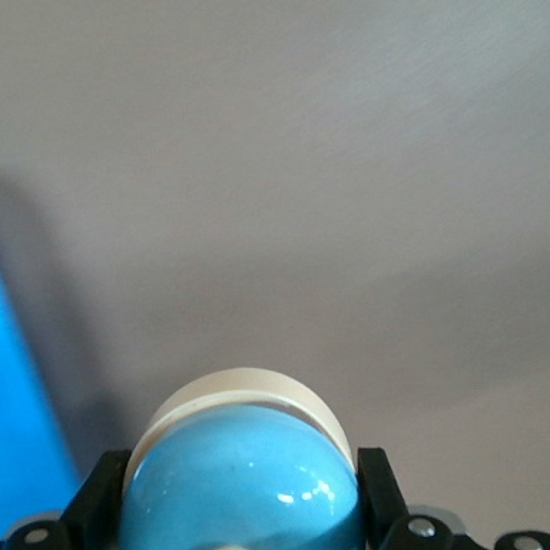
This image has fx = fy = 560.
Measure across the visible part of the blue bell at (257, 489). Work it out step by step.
Physical size ~ 5.4 cm
Edge pixels: (123, 489), (358, 489)
Apparent size = 358 - 123 = 235 px
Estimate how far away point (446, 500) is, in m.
0.27
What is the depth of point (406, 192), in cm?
24.8
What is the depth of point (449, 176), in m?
0.25
